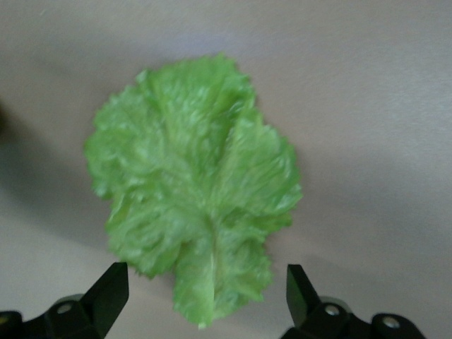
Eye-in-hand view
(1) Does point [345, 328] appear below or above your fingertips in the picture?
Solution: below
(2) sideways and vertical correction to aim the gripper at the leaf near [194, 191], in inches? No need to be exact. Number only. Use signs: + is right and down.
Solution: (0, -2)
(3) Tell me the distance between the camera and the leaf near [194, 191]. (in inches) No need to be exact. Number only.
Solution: 6
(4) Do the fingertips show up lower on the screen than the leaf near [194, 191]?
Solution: yes
